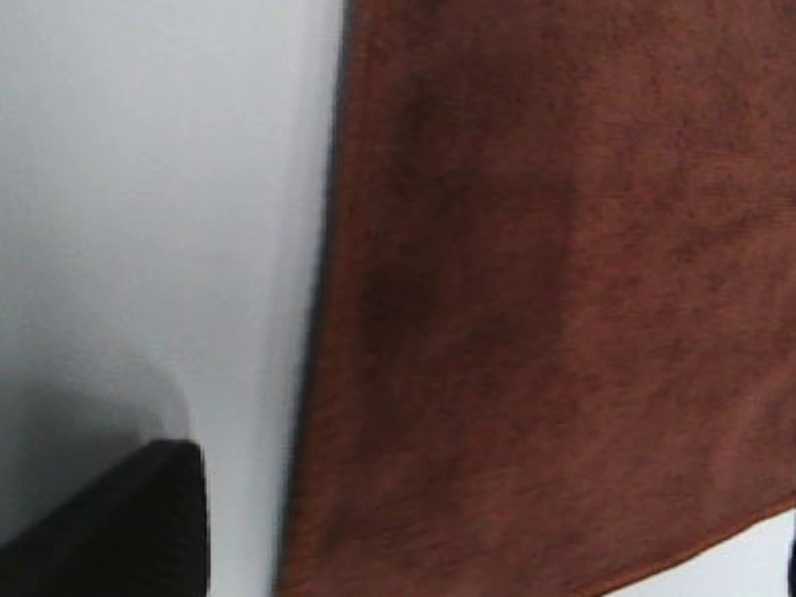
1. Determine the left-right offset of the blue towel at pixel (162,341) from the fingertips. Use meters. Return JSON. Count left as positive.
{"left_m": null}
